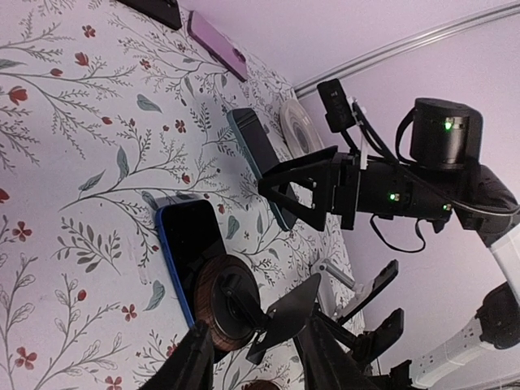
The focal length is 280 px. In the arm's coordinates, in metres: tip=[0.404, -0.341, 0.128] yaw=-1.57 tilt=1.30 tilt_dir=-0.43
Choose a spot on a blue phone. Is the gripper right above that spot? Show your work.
Blue phone: at (190, 237)
Where the gripper would land: (105, 329)
Error right in the image ≈ 0.056 m
Error up in the image ≈ 0.092 m
Image right, in the arm's axes = (cos(yaw), sin(yaw)) = (cos(-1.57), sin(-1.57)) = (0.001, -1.000)
Image up, in the arm's axes = (-sin(yaw), cos(yaw)) = (1.000, 0.001)
Move = error right · image right + error up · image up = 0.056 · (0.001, -1.000) + 0.092 · (1.000, 0.001) = (0.092, -0.056) m
Goal = tip + move = (0.404, -0.341) + (0.092, -0.056) = (0.496, -0.397) m
Distance to move = √(0.092² + (-0.056)²) = 0.108 m
Lined up (within 0.02 m)? 0.108 ≥ 0.02, so no
